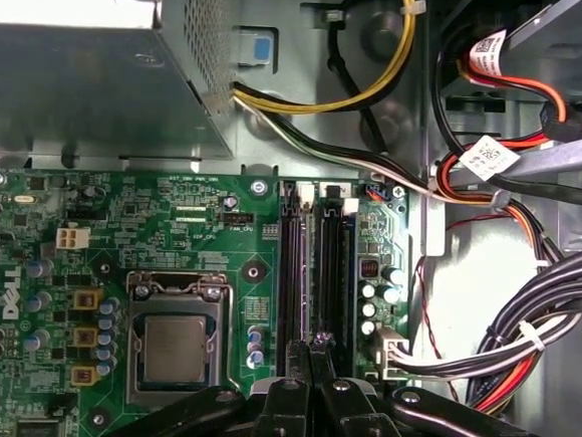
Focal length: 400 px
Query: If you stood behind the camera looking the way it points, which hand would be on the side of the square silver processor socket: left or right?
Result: left
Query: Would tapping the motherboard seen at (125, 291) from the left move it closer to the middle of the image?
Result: yes
